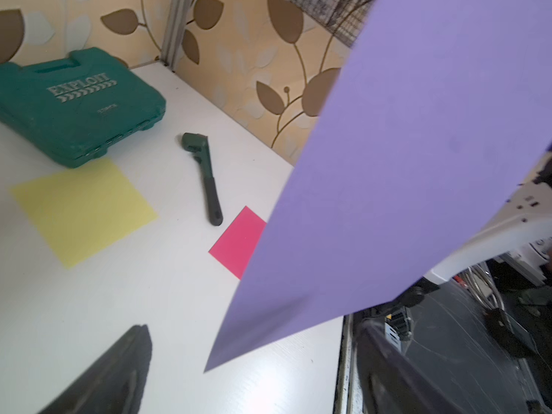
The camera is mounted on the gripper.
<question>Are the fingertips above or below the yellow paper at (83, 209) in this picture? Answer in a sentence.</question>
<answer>In the picture, the fingertips are below the yellow paper at (83, 209).</answer>
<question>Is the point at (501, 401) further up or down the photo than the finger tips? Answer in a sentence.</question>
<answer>The point at (501, 401) is further down in the photo.</answer>
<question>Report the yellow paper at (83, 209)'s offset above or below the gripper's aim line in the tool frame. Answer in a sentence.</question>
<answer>The up/down offset of the yellow paper at (83, 209) from the tool axis, in gripper coordinates, is 9.9 cm down.</answer>
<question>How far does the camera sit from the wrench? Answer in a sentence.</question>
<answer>The depth of the wrench is 51.1 cm.</answer>
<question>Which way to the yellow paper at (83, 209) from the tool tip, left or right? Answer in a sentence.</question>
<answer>Measured against the claw, the yellow paper lies left.</answer>
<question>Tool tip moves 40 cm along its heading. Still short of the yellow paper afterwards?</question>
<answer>no</answer>
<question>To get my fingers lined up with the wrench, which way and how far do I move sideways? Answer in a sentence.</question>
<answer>I need to move sideways to line up with the wrench, and the move is 8.9 cm to the left.</answer>
